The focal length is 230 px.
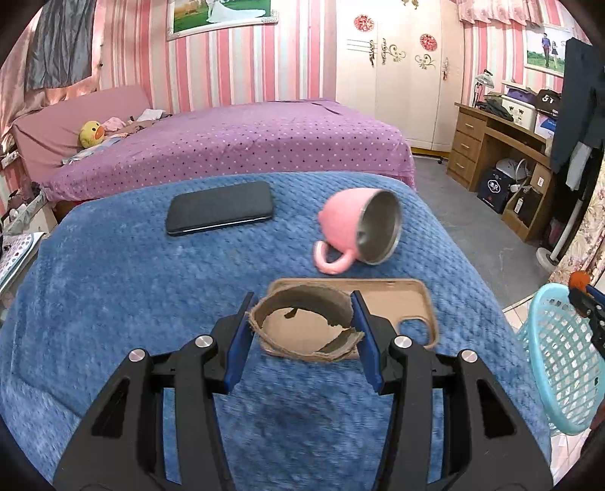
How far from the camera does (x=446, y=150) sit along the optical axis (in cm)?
229.2

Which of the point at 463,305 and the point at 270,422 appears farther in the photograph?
the point at 463,305

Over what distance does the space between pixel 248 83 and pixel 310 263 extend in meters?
2.771

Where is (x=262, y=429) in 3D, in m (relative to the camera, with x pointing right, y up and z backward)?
(-0.027, -0.127, -0.117)

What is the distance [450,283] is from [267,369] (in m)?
0.198

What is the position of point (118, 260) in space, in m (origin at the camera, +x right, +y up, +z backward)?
(-0.242, -0.027, -0.238)

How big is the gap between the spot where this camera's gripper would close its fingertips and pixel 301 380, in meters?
0.070

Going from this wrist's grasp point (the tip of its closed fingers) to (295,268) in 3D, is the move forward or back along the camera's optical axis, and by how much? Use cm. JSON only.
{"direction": "forward", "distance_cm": 10.8}

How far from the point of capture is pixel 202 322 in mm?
185

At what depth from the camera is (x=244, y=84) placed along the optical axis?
2.218 m

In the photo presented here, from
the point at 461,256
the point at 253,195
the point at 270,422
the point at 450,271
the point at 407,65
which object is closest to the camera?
the point at 270,422

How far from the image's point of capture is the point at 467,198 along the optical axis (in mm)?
1528

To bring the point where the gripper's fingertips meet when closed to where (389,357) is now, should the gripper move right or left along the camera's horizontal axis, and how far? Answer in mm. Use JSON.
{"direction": "right", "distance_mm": 31}

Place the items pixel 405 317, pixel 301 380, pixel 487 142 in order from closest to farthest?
pixel 301 380 → pixel 405 317 → pixel 487 142

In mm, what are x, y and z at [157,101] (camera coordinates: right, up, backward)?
(-1799, 1737, -2107)

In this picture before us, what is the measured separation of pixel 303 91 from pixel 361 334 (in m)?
2.891

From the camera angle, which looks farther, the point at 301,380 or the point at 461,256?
the point at 461,256

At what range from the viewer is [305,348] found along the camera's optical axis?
168 mm

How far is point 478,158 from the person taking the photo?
145.6 centimetres

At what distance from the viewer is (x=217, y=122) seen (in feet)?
3.753

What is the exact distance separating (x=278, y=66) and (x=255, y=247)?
2744 mm

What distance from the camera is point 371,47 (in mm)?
1590

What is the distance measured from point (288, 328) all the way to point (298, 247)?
105 mm

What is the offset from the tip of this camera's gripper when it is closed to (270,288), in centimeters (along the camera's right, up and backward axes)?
(-2.8, -0.9, -8.0)

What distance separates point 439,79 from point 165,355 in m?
2.928

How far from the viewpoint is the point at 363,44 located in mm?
1572

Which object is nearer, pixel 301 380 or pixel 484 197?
pixel 301 380
